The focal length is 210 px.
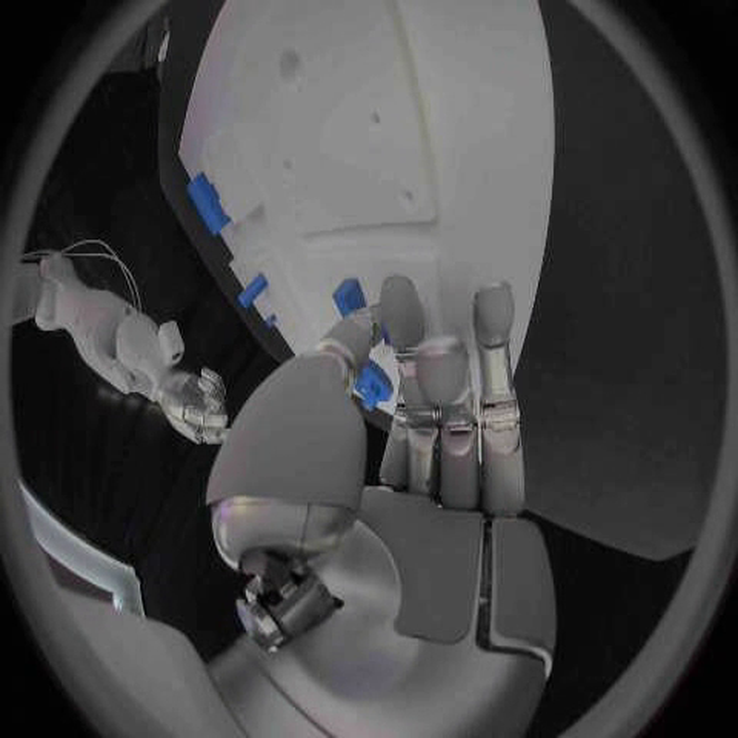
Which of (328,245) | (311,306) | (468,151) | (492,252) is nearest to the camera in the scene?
(468,151)

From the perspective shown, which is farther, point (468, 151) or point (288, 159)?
point (288, 159)

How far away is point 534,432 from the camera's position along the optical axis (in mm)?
160

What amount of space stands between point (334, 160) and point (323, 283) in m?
0.09

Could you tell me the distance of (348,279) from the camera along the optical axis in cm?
15.1

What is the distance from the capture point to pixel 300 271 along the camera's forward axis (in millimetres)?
184

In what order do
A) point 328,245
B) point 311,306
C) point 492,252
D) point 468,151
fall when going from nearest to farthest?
point 468,151 < point 492,252 < point 328,245 < point 311,306

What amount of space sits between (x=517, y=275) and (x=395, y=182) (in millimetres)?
73

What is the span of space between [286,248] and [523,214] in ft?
0.60

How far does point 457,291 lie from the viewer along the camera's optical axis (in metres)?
0.12

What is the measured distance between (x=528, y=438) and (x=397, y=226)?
19.1 cm

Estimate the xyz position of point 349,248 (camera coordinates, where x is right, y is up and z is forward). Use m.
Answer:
(-0.016, 0.067, 0.136)

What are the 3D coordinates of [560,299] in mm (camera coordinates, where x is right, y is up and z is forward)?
(101, 30, 85)

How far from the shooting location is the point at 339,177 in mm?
100

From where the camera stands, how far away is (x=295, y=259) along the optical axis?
177 mm

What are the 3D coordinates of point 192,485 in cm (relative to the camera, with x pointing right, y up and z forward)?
(-106.1, -54.5, 91.5)

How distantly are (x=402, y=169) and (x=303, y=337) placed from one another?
8.65 inches

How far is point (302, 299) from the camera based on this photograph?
21.3 centimetres

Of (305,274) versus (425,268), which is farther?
(305,274)

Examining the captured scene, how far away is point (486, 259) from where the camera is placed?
9.8 cm

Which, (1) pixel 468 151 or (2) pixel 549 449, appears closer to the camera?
(1) pixel 468 151

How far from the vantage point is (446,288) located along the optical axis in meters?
0.12

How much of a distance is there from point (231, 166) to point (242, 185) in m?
0.02
